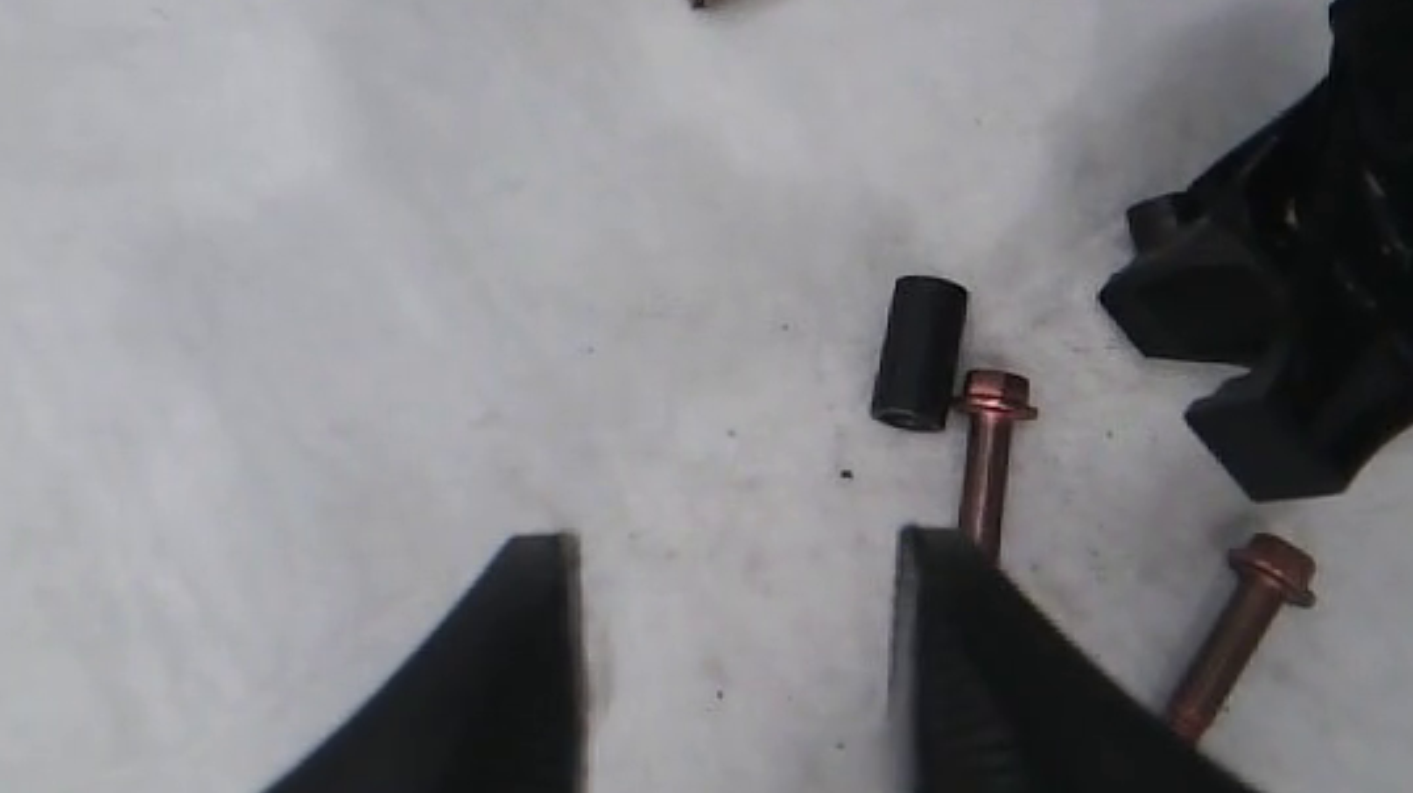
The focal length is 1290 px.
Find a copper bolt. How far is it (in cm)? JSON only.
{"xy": [1277, 573], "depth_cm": 29.3}
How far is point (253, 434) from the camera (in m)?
0.285
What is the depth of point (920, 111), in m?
0.323
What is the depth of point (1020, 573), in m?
0.299
